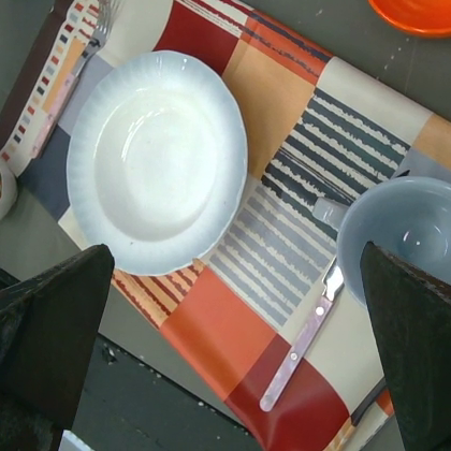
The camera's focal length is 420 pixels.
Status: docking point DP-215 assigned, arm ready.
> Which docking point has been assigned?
Docking point DP-215
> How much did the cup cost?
The photo can't tell me the cup's price.
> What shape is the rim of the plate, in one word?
Round
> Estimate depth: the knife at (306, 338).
35.3 cm
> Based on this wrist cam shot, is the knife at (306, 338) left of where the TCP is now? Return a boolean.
False
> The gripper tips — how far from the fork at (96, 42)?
41.8 cm
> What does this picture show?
A robot gripper's dark fingers are above a colourful patterned placemat holding a pale plate, a fork, a knife and a grey-blue cup.
